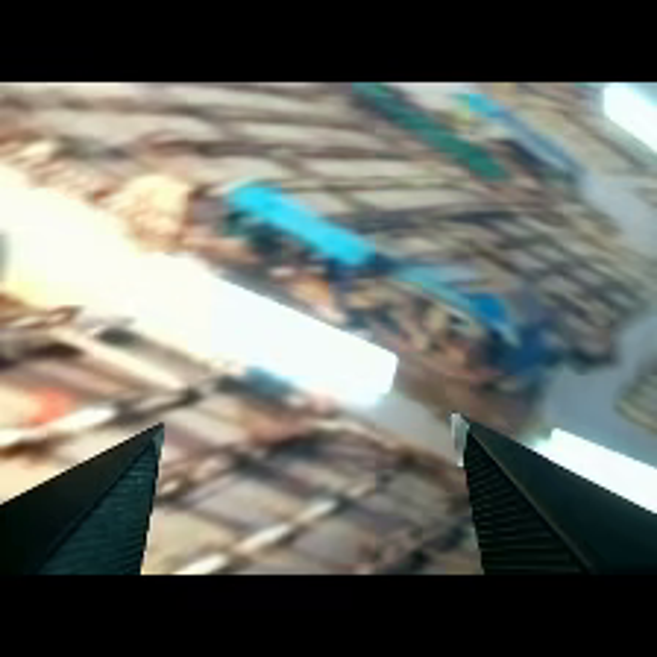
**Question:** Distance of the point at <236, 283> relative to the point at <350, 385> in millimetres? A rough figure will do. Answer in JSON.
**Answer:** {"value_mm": 104}

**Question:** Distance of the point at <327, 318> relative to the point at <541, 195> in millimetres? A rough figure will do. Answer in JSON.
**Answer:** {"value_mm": 226}

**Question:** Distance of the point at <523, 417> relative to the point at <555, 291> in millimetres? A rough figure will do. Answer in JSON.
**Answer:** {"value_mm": 107}

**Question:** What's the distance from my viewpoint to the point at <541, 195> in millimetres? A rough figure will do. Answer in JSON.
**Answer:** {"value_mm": 563}

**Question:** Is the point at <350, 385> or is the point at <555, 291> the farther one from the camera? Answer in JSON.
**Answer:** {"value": "point at <555, 291>"}

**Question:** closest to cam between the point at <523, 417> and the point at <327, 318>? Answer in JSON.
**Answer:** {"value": "point at <327, 318>"}

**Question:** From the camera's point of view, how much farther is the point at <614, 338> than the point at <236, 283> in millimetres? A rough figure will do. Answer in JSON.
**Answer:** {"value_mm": 167}

